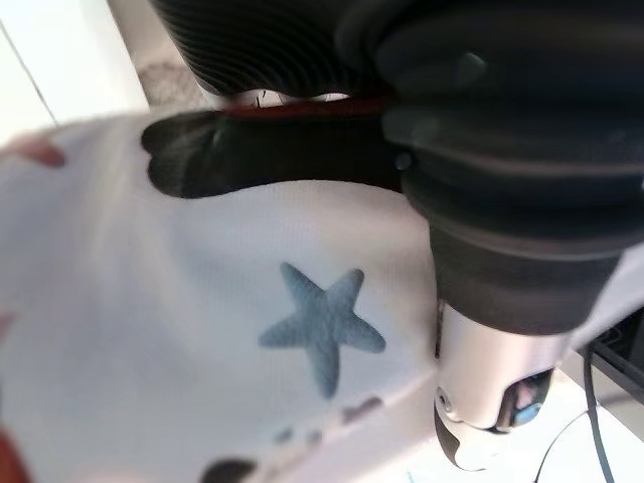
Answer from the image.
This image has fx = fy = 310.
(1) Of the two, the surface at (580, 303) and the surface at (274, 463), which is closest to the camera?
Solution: surface at (580, 303)
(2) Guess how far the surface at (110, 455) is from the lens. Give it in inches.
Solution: 3.8
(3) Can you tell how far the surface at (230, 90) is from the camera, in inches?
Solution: 3.4
